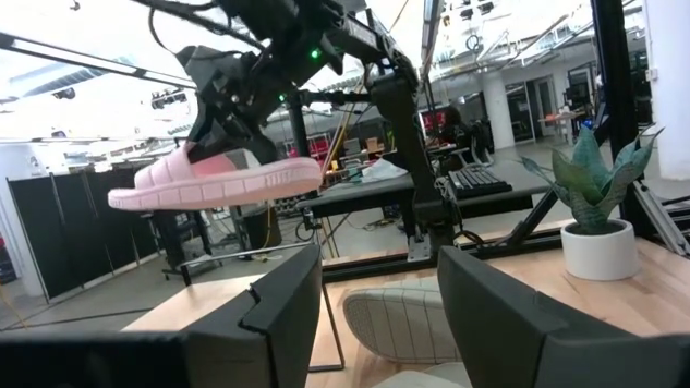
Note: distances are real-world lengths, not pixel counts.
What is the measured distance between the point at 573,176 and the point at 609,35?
298 millimetres

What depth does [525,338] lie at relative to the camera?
62 mm

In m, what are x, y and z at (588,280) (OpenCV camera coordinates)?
(0.401, 0.143, 0.571)

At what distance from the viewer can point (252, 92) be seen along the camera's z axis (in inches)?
15.11

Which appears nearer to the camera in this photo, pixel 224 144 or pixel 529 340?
pixel 529 340

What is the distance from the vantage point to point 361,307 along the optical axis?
0.472m

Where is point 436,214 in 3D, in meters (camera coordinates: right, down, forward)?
(0.194, 0.043, 0.745)

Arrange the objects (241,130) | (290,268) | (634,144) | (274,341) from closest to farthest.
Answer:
(274,341)
(290,268)
(241,130)
(634,144)

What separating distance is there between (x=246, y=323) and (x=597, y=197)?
0.659 meters

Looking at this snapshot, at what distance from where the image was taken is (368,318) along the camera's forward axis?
470mm

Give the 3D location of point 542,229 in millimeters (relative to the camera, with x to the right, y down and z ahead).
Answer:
(444, 80, 783)

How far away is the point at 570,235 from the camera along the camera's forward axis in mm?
593

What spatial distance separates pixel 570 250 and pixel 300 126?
923 millimetres

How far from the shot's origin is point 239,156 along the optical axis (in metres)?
0.410

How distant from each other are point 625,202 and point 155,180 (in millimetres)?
813

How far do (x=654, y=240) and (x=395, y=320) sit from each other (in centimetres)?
55.6

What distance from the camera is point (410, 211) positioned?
3.661 ft

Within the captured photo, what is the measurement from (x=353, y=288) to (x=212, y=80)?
561 mm

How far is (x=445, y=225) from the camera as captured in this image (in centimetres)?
76.7

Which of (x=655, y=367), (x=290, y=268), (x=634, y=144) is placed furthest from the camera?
(x=634, y=144)

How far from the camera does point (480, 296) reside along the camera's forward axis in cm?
7.8

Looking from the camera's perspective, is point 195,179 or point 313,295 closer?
point 313,295

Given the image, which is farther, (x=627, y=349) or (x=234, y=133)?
(x=234, y=133)
